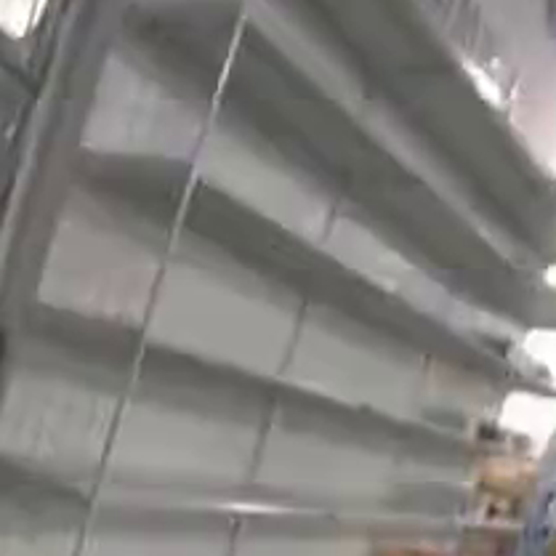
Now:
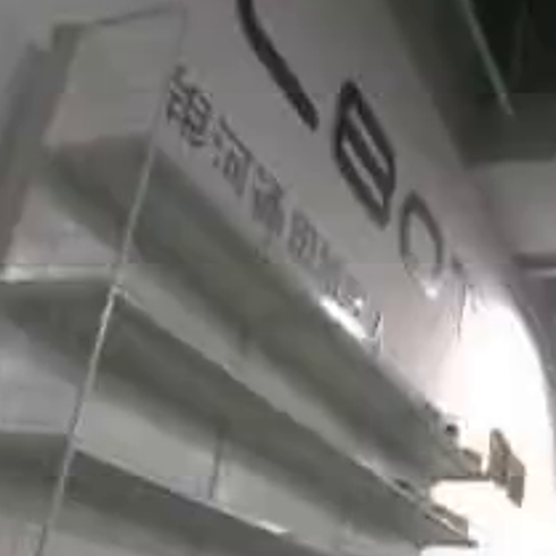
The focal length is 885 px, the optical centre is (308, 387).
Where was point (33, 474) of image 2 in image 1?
[152, 205]
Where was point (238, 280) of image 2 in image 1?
[372, 20]
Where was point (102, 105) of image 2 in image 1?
out of view
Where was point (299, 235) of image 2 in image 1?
out of view
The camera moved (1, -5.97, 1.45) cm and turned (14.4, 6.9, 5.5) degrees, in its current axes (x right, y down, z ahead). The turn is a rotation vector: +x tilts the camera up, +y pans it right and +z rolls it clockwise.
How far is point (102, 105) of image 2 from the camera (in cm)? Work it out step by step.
In image 1: out of view, so can't triangulate
Depth by eye: about 193.6 cm
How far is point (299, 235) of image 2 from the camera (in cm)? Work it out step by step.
In image 1: out of view, so can't triangulate
Depth by eye: about 320.2 cm
